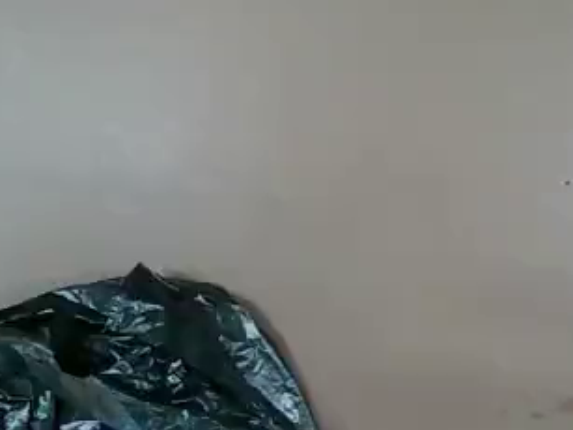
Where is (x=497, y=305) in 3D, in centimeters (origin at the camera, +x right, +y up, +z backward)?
(17.3, -7.4, -57.7)

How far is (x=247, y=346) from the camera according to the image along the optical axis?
21.63 inches

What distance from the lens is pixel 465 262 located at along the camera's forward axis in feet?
1.898

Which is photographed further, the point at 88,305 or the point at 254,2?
the point at 254,2

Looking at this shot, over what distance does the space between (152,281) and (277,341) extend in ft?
0.380

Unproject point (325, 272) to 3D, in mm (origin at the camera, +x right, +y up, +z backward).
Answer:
(32, -47, -584)

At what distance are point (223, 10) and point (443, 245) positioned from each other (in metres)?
0.252

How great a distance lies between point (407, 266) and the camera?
581mm

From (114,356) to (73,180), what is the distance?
0.155 m

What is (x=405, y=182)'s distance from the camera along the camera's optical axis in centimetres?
58.0

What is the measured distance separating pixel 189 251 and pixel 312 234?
9.9cm

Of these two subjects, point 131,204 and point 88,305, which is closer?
point 88,305

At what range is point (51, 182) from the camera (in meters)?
0.595

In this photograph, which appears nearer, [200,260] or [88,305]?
[88,305]

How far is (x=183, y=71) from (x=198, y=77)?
0.012 meters

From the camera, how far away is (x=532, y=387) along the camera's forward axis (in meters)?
0.577

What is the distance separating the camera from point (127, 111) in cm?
59.1

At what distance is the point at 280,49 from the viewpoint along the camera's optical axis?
0.584 meters

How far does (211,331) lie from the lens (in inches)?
20.64

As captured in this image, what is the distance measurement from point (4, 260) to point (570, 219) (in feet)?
1.494

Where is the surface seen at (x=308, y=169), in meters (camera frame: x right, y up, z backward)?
(0.019, 0.035, -0.584)
